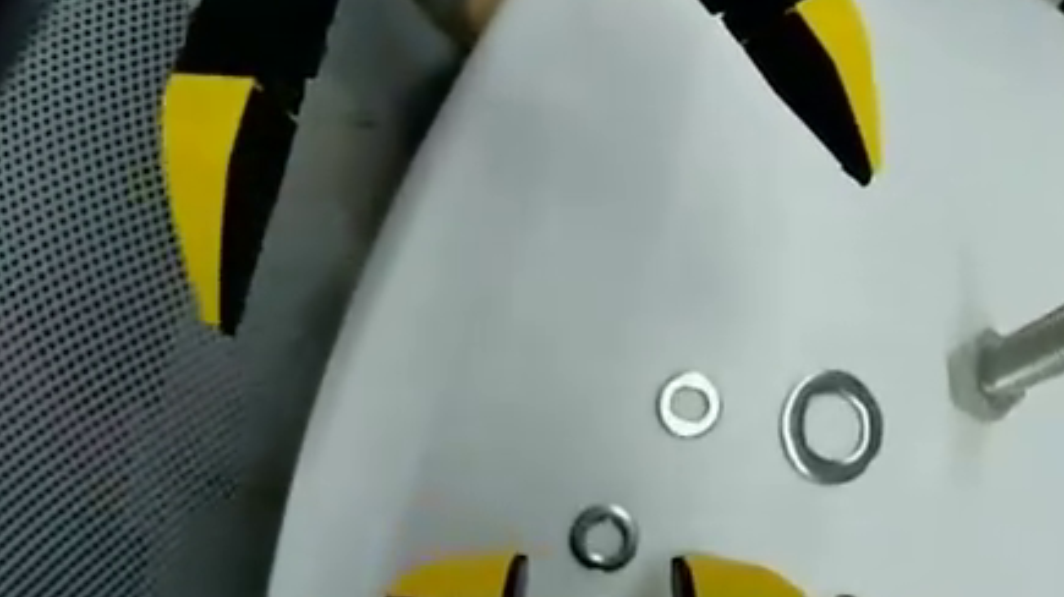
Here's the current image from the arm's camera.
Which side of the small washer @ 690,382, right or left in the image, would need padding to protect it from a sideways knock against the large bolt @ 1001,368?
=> right
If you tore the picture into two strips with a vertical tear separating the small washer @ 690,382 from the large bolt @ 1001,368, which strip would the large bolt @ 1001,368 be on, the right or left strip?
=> right
